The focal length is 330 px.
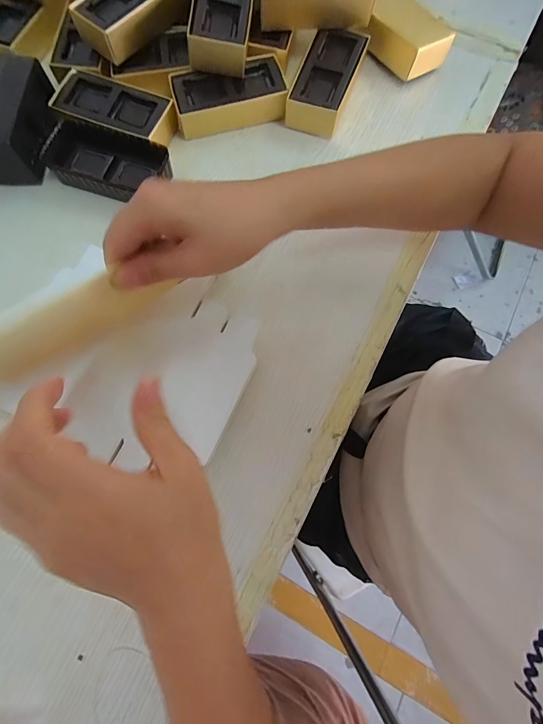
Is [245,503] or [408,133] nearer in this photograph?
[245,503]

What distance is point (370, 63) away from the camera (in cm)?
37.1

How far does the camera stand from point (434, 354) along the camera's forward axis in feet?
1.545

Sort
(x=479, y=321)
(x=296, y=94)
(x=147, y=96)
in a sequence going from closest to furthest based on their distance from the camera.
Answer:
1. (x=147, y=96)
2. (x=296, y=94)
3. (x=479, y=321)

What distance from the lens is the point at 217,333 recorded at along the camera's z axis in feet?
0.957

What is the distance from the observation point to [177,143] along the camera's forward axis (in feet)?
1.122

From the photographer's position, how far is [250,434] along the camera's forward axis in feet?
0.941

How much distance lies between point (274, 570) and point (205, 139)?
412mm

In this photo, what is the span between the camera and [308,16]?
329 millimetres

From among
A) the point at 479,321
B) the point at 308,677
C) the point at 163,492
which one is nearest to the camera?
the point at 163,492

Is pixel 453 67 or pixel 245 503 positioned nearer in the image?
pixel 245 503

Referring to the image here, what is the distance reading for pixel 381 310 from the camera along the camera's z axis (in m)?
0.314

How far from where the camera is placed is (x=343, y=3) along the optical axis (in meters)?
0.320

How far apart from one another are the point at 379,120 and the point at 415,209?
198mm

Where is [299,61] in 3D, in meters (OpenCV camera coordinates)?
(0.033, -0.358, 0.381)

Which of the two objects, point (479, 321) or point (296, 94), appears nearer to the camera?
point (296, 94)

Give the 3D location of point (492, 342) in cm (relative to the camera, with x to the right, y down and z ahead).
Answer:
(69.7, -6.9, 110.1)

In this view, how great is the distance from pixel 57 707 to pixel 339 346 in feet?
1.091

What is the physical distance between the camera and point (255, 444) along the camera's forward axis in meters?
0.285

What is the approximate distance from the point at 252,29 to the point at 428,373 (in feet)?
1.356

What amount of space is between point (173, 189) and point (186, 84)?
0.255 metres

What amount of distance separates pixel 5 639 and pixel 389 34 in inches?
25.57

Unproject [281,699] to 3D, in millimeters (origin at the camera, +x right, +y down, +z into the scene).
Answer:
(14, 548, 582)
